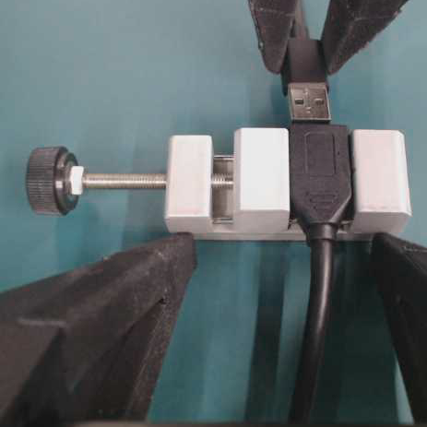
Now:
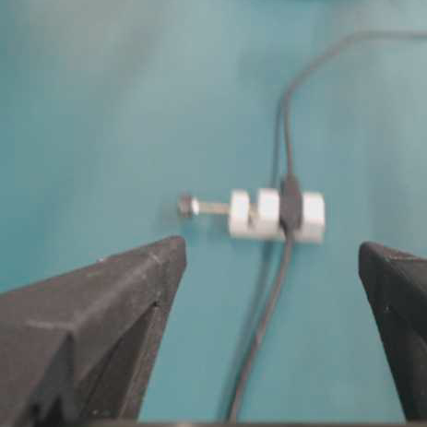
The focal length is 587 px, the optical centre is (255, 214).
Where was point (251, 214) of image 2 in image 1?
[219, 191]
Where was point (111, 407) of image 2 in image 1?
on the gripper
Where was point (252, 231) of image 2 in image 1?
[224, 227]
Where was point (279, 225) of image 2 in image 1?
[292, 219]
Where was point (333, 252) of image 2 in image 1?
hidden
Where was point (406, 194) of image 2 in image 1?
out of view
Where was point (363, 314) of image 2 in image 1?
out of view
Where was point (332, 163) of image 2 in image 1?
[408, 12]
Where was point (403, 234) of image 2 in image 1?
out of view
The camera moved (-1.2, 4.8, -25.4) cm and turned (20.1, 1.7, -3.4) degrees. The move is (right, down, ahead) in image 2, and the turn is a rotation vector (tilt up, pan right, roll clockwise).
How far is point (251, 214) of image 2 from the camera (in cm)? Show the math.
Same point in image 1: (219, 191)
Lens distortion: small
Without the rotation = (219, 191) rotated by (-20.1, -1.7, 3.4) degrees = (194, 400)
Disparity in y = 400 - 214 = 186 px
Pixels from centre = 400 - 214 = 186 px
Depth = (focal length * move down - pixels from centre * move ahead) / disparity = (587 * 4.8 - 186 * (-25.4)) / 186 = (2817.6 - (-4724.4)) / 186 = 7542 / 186 = 40.5 cm
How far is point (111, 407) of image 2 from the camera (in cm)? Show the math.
Same point in image 1: it moves with the camera, so can't triangulate
Depth ~ 12.0 cm
